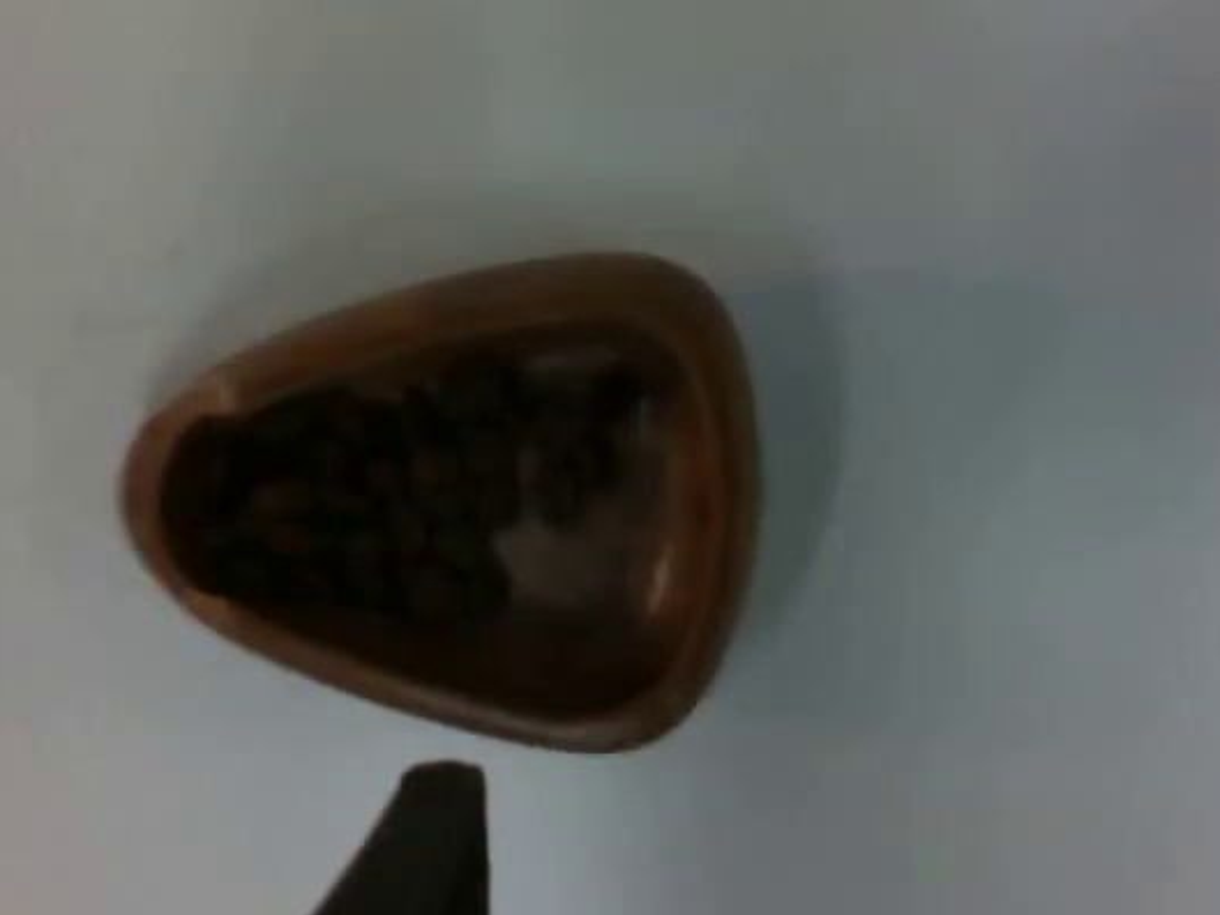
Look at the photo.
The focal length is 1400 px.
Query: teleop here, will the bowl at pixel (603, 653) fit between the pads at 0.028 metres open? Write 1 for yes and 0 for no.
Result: 0
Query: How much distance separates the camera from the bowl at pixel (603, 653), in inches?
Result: Approximately 9 inches.
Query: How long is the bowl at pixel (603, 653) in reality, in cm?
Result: Approximately 10 centimetres.
